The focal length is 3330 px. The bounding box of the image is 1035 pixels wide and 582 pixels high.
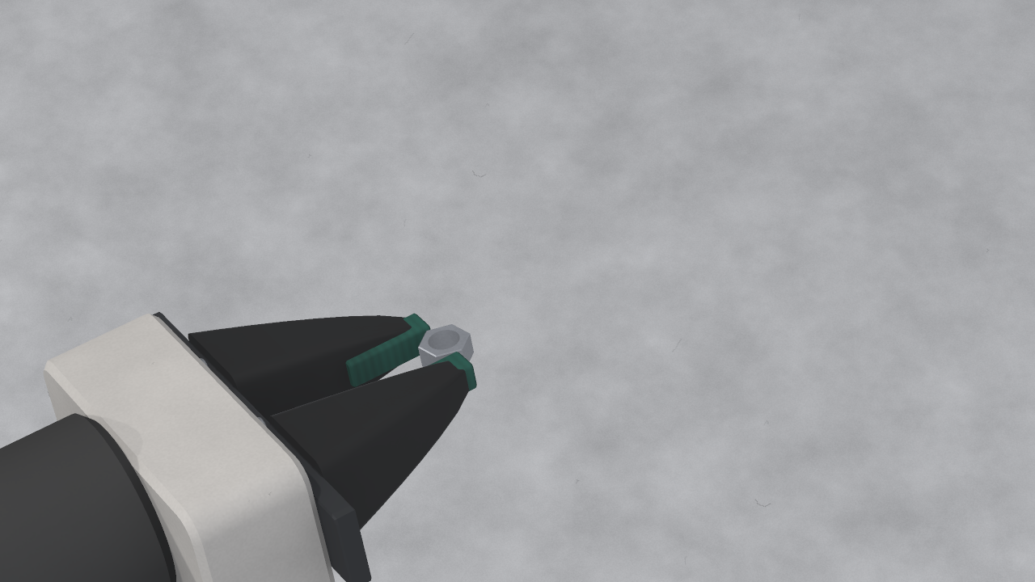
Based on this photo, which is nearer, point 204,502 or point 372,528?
point 204,502

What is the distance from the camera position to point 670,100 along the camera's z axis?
2.267 meters

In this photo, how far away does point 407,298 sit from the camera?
2.169 metres

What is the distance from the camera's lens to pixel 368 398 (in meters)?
0.886

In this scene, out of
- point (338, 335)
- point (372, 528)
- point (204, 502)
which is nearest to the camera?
point (204, 502)

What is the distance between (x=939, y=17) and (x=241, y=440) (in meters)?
1.511

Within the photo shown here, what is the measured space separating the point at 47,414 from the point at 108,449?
1277 mm

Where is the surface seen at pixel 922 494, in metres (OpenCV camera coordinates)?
(0.250, 0.126, 2.062)

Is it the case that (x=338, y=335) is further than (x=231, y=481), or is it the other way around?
(x=338, y=335)

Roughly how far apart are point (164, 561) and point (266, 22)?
4.884 feet

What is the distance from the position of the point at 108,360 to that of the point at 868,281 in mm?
1315

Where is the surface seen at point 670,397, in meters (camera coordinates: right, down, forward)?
(0.097, 0.067, 2.114)

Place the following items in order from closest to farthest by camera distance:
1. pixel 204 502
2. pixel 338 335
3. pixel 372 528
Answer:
pixel 204 502
pixel 338 335
pixel 372 528

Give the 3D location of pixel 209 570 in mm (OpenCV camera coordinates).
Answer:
(-78, 71, 844)

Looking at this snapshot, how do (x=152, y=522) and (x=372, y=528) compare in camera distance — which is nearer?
(x=152, y=522)

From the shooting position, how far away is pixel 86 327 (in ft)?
7.095

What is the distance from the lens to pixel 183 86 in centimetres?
228.9

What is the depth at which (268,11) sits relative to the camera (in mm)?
2330

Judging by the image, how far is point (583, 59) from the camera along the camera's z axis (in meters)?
2.293

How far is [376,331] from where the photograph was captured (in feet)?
3.007

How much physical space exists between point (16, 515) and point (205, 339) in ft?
0.292

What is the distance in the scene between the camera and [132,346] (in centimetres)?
89.9

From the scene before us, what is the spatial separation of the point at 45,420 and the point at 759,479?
45.4 cm
